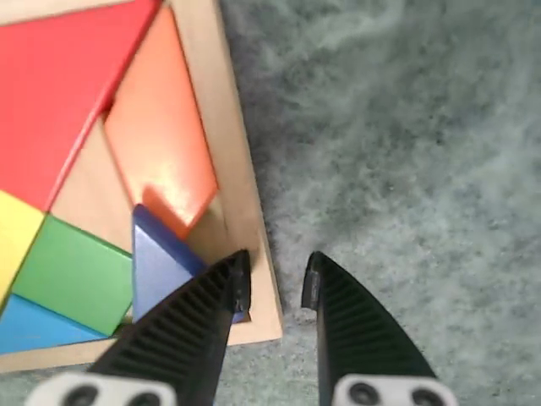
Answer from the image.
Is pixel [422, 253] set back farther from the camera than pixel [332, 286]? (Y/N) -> Y
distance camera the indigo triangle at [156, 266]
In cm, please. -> 11.5 centimeters
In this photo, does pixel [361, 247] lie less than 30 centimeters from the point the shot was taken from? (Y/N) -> Y
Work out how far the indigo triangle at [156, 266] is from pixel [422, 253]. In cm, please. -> 8.7 centimeters
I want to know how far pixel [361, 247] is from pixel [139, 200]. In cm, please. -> 7.3 centimeters
